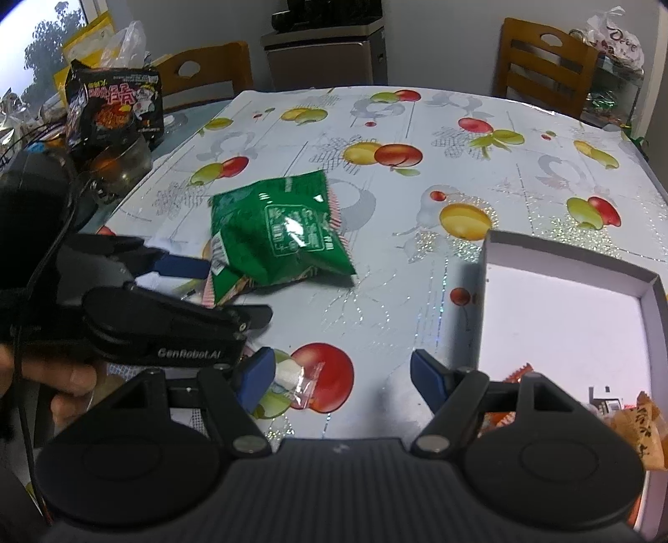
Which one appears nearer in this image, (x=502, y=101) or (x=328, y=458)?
(x=328, y=458)

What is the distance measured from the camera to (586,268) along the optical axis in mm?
209

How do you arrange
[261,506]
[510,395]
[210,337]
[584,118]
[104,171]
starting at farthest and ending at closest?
[584,118]
[104,171]
[210,337]
[510,395]
[261,506]

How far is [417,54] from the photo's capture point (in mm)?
1101

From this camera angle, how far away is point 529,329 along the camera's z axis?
0.683ft

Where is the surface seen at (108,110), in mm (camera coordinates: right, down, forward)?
(-409, -294, 370)

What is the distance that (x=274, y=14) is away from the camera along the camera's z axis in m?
0.874

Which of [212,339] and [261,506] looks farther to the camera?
[212,339]

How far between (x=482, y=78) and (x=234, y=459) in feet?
5.170

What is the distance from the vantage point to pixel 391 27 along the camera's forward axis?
1.015m

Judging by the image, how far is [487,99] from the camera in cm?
47.0

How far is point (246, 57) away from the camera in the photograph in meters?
0.560

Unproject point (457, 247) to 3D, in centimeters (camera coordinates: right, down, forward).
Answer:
(10.7, -2.7, 27.0)

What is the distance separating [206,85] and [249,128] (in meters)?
0.342

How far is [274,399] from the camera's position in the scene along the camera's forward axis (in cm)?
20.8

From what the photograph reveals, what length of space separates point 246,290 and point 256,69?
1.534 metres

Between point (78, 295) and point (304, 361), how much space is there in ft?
0.530
